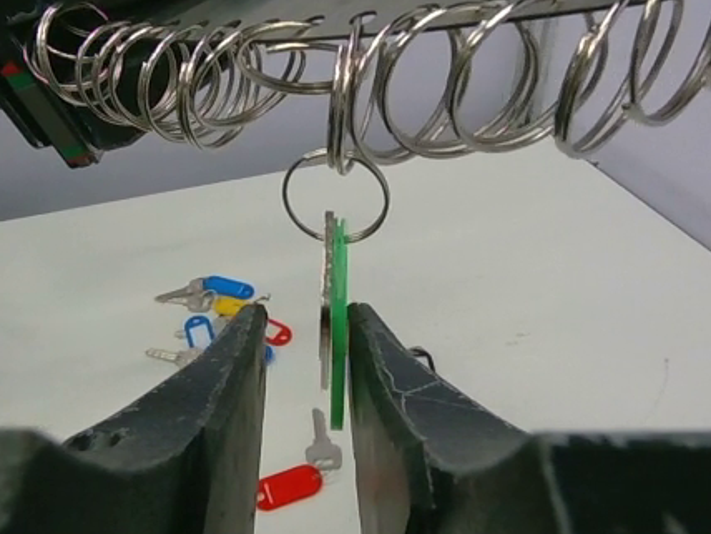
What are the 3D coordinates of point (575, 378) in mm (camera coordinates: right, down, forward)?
(171, 87, 520)

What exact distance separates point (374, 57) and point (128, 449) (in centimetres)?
5.8

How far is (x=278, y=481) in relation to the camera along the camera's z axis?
1.412 ft

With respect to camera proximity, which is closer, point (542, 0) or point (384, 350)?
point (542, 0)

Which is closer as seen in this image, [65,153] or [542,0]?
[542,0]

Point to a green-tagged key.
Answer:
(338, 315)

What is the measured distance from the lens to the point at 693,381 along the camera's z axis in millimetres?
523

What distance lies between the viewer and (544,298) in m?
0.594

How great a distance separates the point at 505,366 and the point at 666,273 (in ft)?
0.707

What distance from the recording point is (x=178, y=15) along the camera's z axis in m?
0.126

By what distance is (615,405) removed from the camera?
0.501m

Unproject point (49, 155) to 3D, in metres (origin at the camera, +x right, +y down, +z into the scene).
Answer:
(-0.342, -0.124, 0.697)

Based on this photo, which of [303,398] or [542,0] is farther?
[303,398]

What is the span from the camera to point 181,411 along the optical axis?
85 millimetres

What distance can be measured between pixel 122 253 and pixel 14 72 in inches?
19.70

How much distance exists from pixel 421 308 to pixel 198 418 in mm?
501

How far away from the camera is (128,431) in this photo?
76mm

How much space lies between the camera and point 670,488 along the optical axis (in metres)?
0.035
